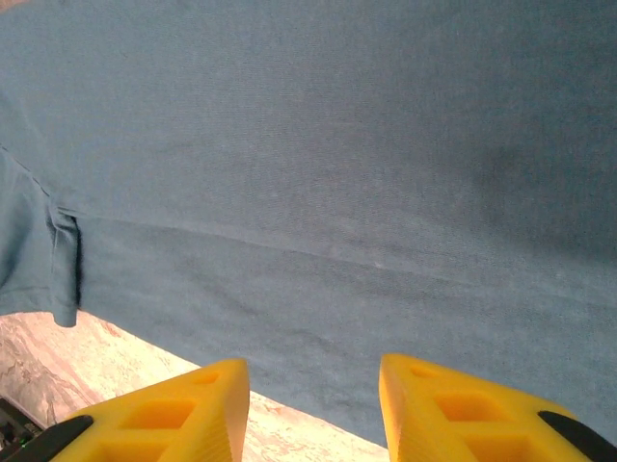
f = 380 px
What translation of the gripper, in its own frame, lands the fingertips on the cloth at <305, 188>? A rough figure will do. Go 0.00 m to the left, 0.02 m up and 0.09 m forward.
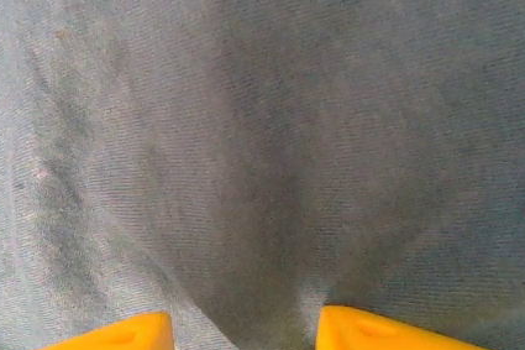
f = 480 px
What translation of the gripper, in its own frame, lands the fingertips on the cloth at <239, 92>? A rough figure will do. Go 0.00 m to the left, 0.04 m up and 0.01 m forward.
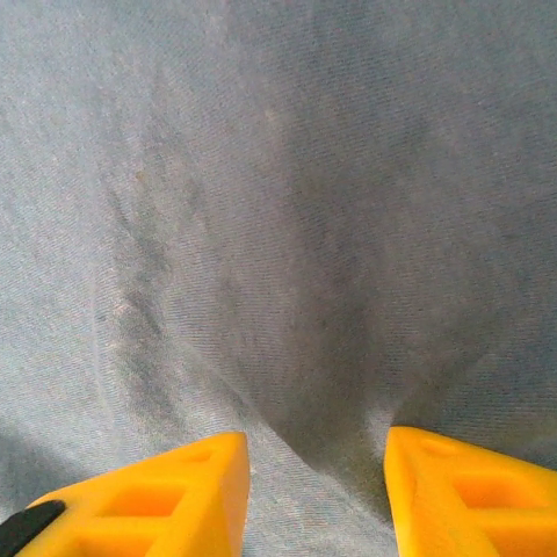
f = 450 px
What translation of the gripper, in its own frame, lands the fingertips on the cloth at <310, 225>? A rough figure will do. Go 0.00 m to the left, 0.04 m up and 0.01 m forward.
